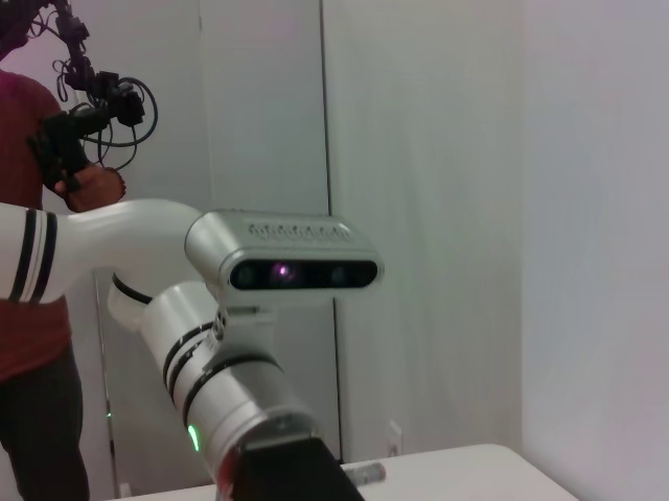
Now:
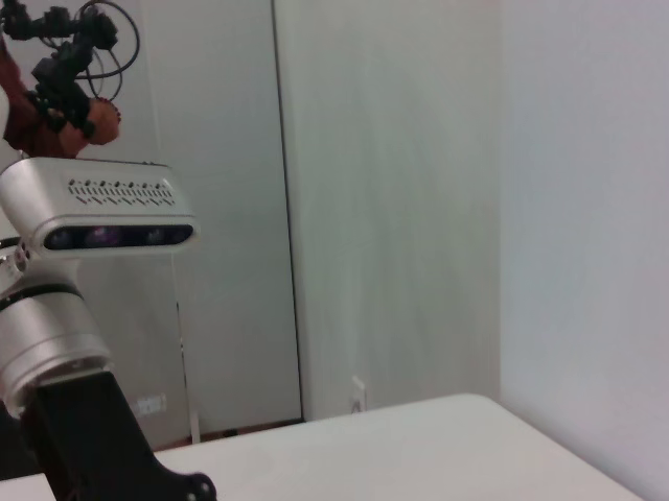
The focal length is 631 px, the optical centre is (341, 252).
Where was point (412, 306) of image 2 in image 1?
[446, 354]
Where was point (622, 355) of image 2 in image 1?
[628, 411]
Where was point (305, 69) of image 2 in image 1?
[349, 126]
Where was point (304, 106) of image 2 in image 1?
[347, 161]
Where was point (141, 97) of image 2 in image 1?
[197, 152]
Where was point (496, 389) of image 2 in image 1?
[519, 439]
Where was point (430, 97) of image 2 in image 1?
[462, 157]
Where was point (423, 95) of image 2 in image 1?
[457, 155]
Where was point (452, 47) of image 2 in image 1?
[482, 113]
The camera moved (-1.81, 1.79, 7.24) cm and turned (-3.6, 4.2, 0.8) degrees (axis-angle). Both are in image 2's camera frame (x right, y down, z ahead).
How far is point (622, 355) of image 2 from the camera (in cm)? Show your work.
Match in image 1: (628, 411)
Lens distortion: small
Without the rotation = (628, 411) rotated by (3.6, -4.2, -0.8) degrees = (572, 362)
Parallax in x = 572 - 622 = -50 px
Pixels from centre = 572 - 341 = 231 px
Depth = (focal length * move right - pixels from centre * move ahead) / parallax = (631 * (-1.81) - 231 * 7.24) / (-50) = (-1142.11 - 1672.44) / (-50) = -2814.55 / (-50) = 56.3 cm
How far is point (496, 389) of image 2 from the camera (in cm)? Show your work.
Match in image 1: (519, 439)
Lens distortion: small
Without the rotation = (519, 439) rotated by (3.6, -4.2, -0.8) degrees = (470, 392)
Parallax in x = 470 - 496 = -26 px
Pixels from centre = 470 - 341 = 129 px
Depth = (focal length * move right - pixels from centre * move ahead) / parallax = (631 * (-1.81) - 129 * 7.24) / (-26) = (-1142.11 - 933.96) / (-26) = -2076.07 / (-26) = 79.8 cm
